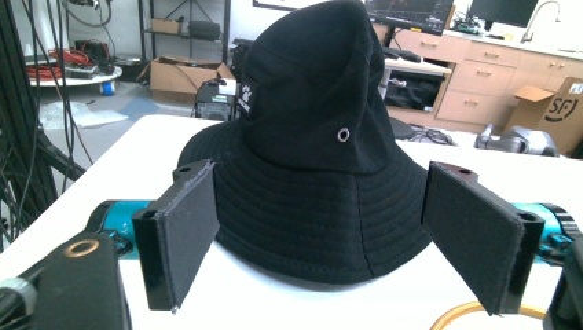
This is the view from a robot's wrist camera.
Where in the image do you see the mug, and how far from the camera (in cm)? I'd need a view that shows the mug, and this one doesn't.
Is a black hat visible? Yes.
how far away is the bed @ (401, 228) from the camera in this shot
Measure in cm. I can't find the bed in this picture.
